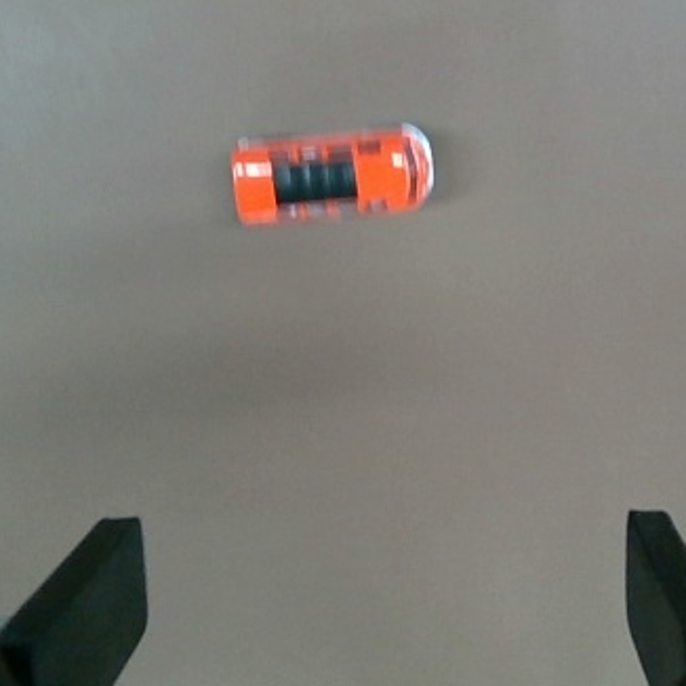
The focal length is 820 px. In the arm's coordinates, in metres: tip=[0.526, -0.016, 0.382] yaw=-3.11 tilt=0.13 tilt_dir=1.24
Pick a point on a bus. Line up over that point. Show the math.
Bus: at (329, 173)
Spot straight below the gripper: (453, 194)
Offset right in the image ~ -0.073 m
Offset up in the image ~ 0.022 m
Image right, in the arm's axes = (cos(yaw), sin(yaw)) = (cos(-3.11), sin(-3.11)) = (-1.000, -0.032)
Image up, in the arm's axes = (-sin(yaw), cos(yaw)) = (0.032, -1.000)
Move = offset right * image right + offset up * image up = -0.073 * (-1.000, -0.032) + 0.022 * (0.032, -1.000) = (0.074, -0.020) m
Goal = tip + move = (0.526, -0.016) + (0.074, -0.020) = (0.600, -0.036) m
Distance to move = sqrt(0.074**2 + (-0.020)**2) = 0.077 m
Lined up before the move (within 0.02 m)? 0.077 >= 0.02, so no
